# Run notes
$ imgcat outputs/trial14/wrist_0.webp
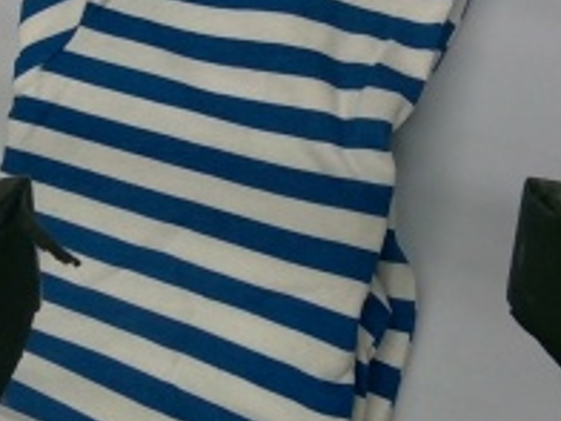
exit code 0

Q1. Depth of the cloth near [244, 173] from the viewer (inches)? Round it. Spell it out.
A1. Eight inches.

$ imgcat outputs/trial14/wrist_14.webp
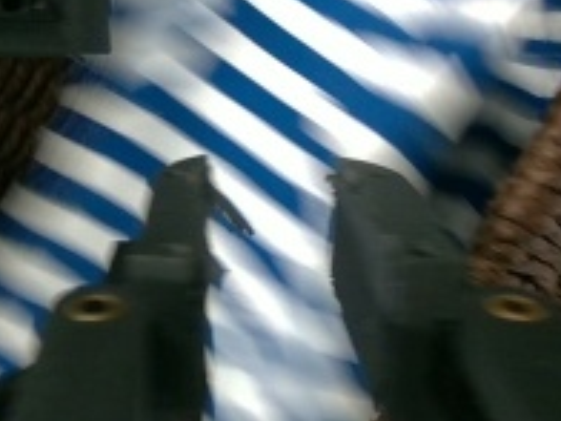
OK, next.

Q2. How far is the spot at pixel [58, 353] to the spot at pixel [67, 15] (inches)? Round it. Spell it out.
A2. Four inches.

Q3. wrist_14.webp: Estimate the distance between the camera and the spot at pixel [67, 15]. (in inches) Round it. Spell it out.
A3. Six inches.

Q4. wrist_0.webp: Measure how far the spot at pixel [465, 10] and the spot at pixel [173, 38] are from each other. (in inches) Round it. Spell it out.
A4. Four inches.

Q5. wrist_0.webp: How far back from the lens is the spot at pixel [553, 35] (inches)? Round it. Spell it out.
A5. Eight inches.

